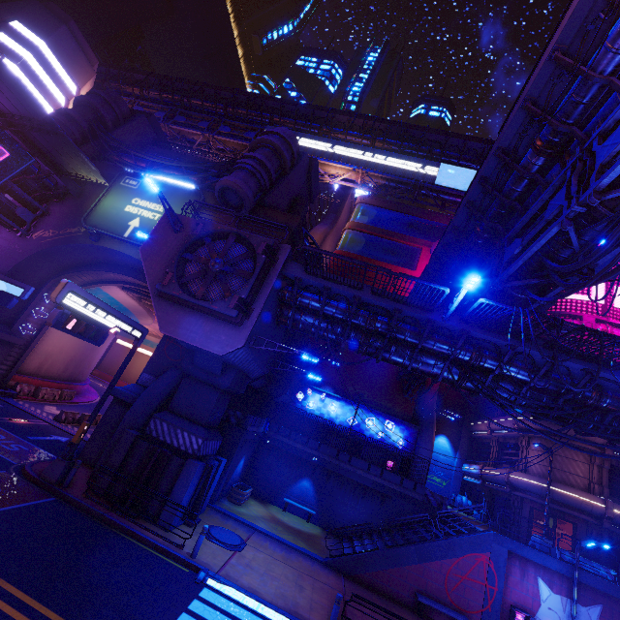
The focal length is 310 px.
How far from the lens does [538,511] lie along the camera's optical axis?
23203 mm

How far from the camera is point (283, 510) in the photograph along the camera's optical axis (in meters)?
22.3

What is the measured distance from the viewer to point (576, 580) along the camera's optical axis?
1493 cm

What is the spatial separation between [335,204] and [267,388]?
40151 millimetres

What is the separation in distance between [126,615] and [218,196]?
784 inches

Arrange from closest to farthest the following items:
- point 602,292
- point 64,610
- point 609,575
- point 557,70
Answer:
1. point 64,610
2. point 557,70
3. point 609,575
4. point 602,292

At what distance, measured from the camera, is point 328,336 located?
16.5m

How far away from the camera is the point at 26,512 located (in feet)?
34.7

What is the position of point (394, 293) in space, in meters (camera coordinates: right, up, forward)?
(4.02, 0.80, 14.70)

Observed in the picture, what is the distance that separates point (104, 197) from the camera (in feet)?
76.6

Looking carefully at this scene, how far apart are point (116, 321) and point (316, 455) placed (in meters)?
17.4

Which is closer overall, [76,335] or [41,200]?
[76,335]

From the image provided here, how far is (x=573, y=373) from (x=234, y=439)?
58.3ft

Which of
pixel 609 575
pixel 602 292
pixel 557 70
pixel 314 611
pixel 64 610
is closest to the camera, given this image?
pixel 64 610

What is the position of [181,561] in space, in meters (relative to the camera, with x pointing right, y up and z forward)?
(-4.69, -9.18, 11.32)

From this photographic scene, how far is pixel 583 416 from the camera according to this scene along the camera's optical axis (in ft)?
45.9

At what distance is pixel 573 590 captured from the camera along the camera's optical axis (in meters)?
15.3

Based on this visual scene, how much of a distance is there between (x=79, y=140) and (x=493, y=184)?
1182 inches

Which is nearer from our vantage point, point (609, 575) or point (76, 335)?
point (76, 335)

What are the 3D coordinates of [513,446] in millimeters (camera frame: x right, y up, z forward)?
(18470, -12328, 28078)

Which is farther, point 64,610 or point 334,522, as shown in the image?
point 334,522

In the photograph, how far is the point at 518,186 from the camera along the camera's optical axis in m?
12.8

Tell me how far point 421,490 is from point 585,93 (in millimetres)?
23820
